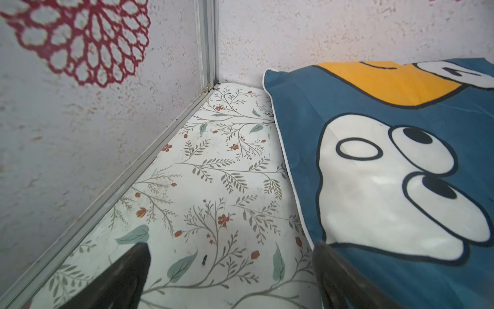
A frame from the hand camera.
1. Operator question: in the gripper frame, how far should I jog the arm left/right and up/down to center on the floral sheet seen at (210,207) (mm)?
Left: 38 mm / down: 64 mm.
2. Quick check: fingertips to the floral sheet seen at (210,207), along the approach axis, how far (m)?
0.100 m.
